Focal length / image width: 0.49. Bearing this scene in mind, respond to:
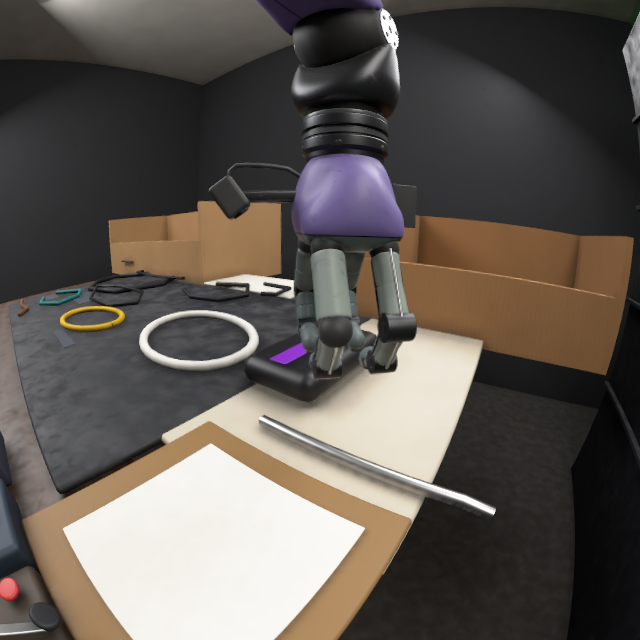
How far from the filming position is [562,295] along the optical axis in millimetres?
496

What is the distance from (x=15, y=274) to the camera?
1.617 meters

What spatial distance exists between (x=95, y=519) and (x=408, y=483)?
27.6 centimetres

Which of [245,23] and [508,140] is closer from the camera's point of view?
[508,140]

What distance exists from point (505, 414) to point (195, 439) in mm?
1746

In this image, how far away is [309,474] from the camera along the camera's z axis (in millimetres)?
275

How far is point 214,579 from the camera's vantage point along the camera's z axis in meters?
0.154

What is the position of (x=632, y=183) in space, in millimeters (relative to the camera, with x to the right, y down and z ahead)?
(1780, -778, 1029)

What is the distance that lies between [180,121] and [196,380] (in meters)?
3.244

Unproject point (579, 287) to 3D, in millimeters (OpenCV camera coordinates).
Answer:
(798, -100, 734)

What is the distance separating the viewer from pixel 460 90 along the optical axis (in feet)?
4.785

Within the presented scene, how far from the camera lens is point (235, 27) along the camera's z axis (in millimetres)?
1609

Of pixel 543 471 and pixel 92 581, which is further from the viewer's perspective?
pixel 543 471

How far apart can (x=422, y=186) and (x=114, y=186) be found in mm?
2532

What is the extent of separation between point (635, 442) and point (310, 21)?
3.771 ft

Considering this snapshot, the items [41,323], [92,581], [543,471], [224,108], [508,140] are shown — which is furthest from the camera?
[224,108]

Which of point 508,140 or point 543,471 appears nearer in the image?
point 543,471

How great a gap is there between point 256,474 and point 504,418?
168.3 cm

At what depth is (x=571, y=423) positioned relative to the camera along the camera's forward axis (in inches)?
52.84

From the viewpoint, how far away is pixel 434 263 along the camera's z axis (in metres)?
1.076

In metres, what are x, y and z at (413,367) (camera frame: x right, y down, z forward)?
(0.154, 0.078, 0.500)

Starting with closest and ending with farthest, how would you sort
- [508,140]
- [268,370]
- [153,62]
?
1. [268,370]
2. [508,140]
3. [153,62]

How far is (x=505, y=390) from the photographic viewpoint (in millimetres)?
1771
